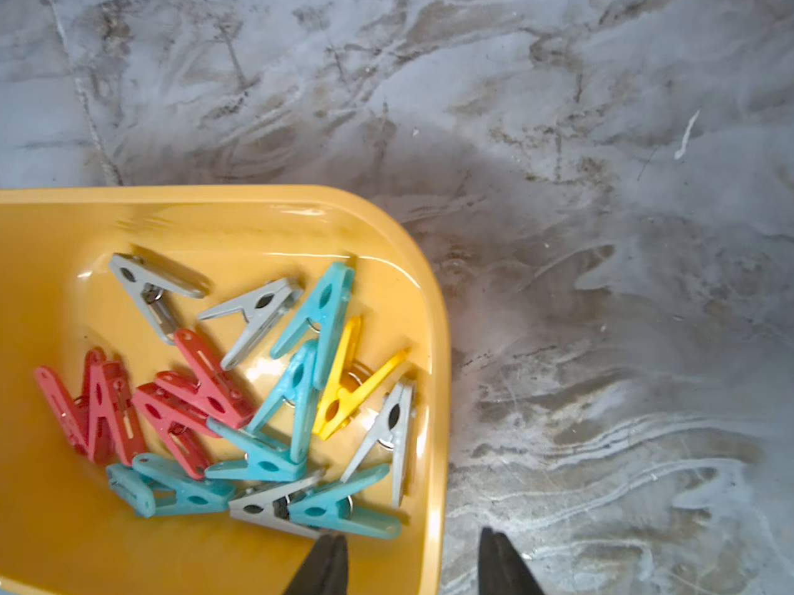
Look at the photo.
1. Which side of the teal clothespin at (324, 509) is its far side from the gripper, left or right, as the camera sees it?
Left.
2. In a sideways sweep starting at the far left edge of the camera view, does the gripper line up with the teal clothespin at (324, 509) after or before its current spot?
Before.
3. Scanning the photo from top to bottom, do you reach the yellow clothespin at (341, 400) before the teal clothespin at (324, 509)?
Yes.
